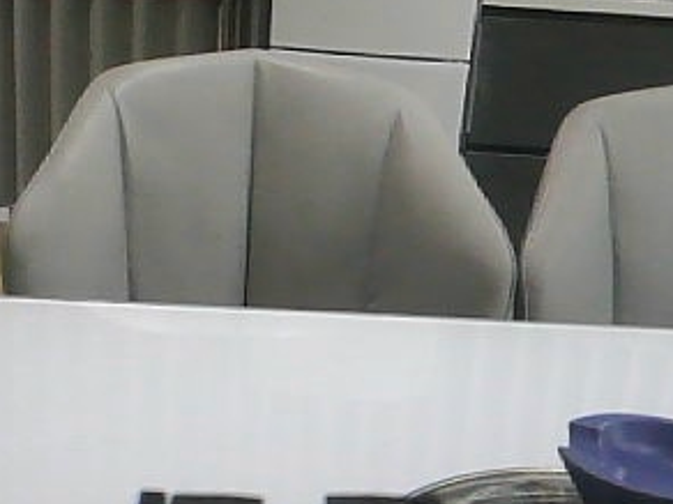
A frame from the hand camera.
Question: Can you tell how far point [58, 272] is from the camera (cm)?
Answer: about 103.5 cm

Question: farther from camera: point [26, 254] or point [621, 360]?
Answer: point [26, 254]

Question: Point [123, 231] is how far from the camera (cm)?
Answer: about 110.2 cm

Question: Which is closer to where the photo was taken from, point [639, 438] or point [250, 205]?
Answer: point [639, 438]

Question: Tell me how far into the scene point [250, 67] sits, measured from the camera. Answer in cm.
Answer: about 118.2 cm

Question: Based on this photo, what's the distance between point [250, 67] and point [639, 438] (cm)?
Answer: about 88.3 cm

